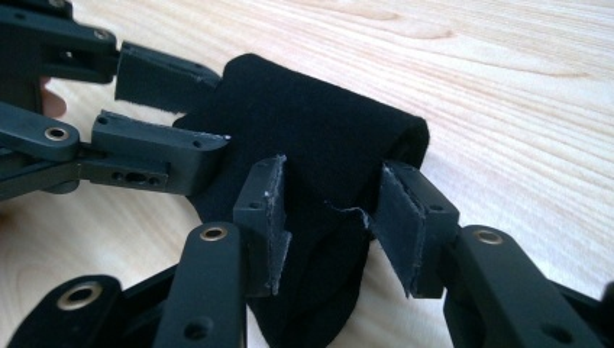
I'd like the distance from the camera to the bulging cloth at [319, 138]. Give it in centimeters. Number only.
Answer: 9.6
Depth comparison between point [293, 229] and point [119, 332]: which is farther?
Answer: point [293, 229]
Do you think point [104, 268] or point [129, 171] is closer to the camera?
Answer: point [129, 171]
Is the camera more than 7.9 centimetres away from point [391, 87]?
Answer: yes
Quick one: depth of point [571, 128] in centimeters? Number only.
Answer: 13.3
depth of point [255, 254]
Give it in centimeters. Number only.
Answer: 7.0
